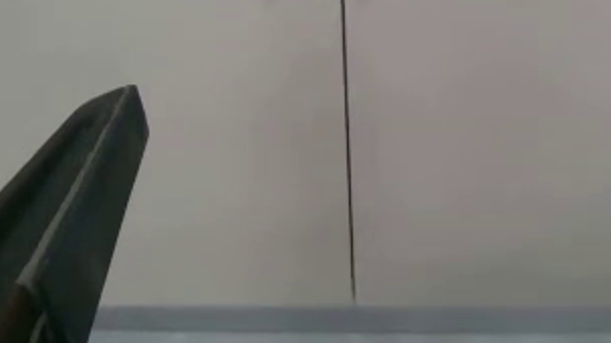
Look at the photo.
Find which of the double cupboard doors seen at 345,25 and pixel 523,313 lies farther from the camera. I think pixel 523,313.
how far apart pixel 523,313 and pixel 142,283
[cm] It's about 51.0 centimetres.
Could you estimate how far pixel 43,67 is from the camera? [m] Maybe 0.641 metres.
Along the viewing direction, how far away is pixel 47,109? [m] The depth is 0.672 metres.
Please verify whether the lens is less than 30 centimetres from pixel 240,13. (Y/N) N
